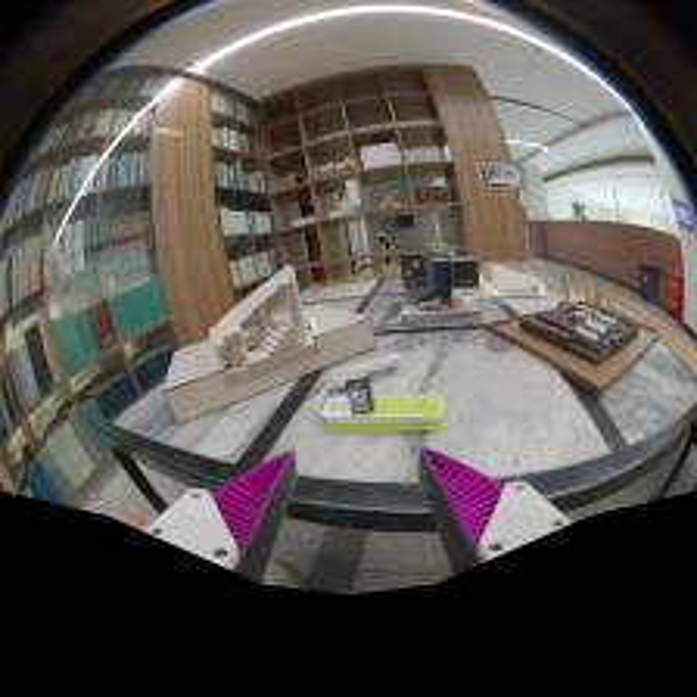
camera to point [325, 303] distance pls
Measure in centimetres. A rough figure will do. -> Somewhere near 141 centimetres.
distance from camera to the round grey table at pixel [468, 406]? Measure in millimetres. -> Approximately 432 millimetres.
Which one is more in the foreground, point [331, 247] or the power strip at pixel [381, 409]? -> Pretty sure it's the power strip at pixel [381, 409].
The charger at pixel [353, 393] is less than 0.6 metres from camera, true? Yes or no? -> Yes.
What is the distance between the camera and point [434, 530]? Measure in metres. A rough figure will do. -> Roughly 0.27 metres.
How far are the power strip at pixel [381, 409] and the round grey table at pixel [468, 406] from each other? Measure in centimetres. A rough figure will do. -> 16 centimetres or so.
